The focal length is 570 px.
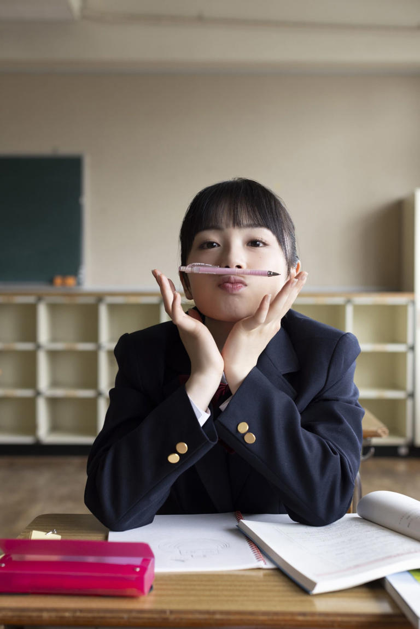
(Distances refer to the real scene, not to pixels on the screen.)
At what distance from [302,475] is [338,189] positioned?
3998mm

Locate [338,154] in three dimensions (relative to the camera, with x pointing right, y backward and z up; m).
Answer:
(1.05, -4.62, 1.31)

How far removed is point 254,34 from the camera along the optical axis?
422 centimetres

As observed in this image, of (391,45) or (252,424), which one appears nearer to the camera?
(252,424)

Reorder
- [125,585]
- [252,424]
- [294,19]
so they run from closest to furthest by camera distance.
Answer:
[125,585] < [252,424] < [294,19]

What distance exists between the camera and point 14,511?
3143 mm

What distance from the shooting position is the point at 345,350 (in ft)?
3.67

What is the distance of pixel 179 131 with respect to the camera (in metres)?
4.62

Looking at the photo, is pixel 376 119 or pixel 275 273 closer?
pixel 275 273

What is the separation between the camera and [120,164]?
463 cm

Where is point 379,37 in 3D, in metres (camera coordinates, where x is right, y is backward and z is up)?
(1.26, -4.23, 2.06)

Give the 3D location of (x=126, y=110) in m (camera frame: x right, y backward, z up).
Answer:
(-0.68, -4.62, 1.66)

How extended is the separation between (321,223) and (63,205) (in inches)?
82.7

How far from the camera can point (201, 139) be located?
4.62 m

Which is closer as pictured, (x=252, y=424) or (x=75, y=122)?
(x=252, y=424)

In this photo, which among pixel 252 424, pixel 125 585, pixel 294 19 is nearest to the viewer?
pixel 125 585

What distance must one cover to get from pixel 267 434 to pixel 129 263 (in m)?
3.83

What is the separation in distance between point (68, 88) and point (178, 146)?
1.01m

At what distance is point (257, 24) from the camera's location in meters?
4.12

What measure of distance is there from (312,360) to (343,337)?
0.28 feet

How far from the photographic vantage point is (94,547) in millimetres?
722

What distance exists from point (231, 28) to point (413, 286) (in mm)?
2360

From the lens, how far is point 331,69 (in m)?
4.53
